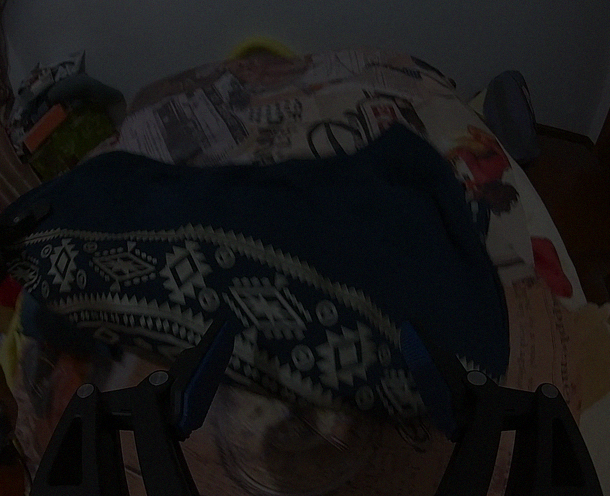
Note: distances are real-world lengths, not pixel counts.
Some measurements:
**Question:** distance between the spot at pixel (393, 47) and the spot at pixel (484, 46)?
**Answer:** roughly 46.3 cm

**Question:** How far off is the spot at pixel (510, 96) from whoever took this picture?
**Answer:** roughly 83.8 cm

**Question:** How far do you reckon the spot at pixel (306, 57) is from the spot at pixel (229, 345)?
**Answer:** roughly 60.8 cm

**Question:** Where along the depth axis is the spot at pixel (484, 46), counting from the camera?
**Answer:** roughly 81.3 cm

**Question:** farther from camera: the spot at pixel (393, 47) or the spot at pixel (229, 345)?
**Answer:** the spot at pixel (393, 47)

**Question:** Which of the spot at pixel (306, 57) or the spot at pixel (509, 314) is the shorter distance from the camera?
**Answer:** the spot at pixel (509, 314)

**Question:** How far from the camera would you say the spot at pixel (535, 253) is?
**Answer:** roughly 25.4 cm

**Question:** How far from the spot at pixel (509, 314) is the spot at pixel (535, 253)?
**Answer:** roughly 13.4 cm

